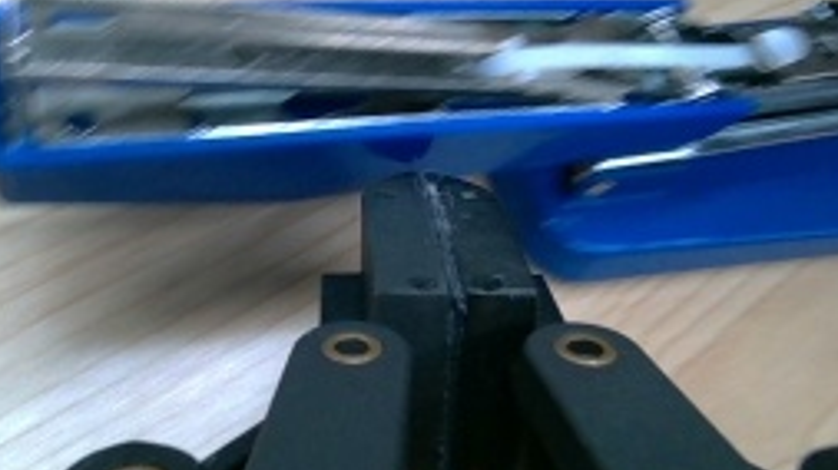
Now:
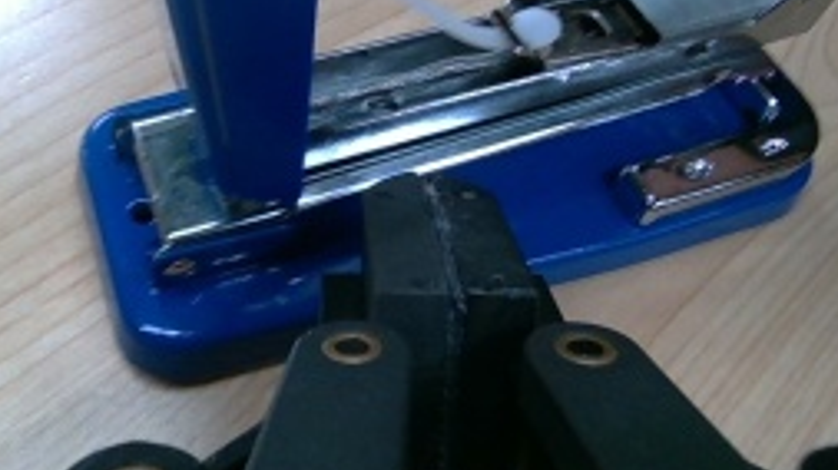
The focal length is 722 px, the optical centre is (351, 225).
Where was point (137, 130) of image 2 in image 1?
moved
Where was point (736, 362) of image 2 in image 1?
out of view
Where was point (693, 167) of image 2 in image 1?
out of view
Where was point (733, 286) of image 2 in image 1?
out of view
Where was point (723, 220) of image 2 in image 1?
out of view
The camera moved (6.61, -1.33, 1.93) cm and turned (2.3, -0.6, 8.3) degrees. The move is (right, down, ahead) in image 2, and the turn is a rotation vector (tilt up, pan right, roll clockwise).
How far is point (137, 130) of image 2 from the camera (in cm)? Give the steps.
In image 1: it moved, so can't triangulate
Depth by eye ≈ 11.2 cm
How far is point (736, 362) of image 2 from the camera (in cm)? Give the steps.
In image 1: out of view, so can't triangulate
Depth by eye ≈ 12.3 cm
